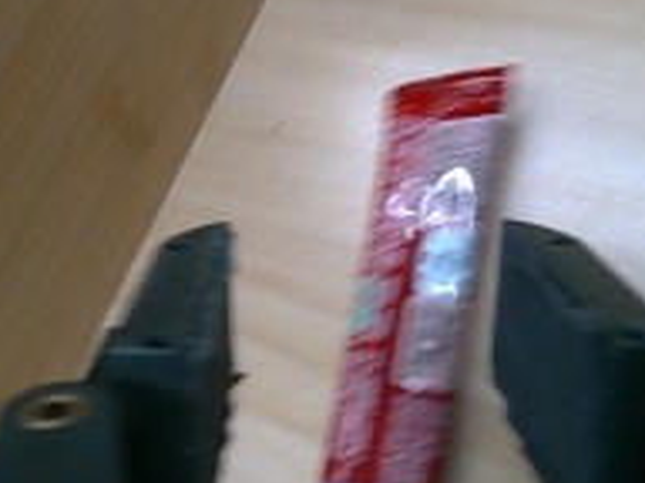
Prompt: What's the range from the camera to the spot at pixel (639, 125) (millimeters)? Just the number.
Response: 146

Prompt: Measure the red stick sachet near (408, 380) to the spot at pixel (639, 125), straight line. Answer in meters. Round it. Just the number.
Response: 0.07

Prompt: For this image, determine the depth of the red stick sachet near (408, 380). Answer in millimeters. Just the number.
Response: 131

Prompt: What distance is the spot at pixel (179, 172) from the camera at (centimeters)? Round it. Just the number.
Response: 18

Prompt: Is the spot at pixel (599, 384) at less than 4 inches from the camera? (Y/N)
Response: Y

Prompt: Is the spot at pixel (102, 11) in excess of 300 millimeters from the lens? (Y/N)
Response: N

